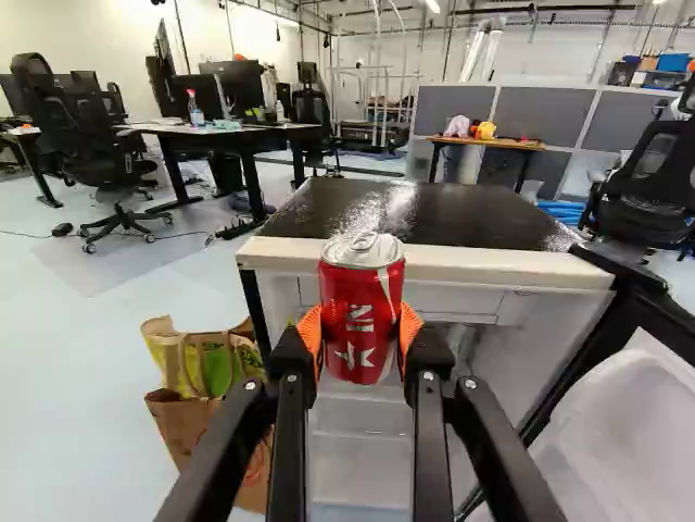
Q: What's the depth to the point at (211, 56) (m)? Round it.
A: 5.82 m
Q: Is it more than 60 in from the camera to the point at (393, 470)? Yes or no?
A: no
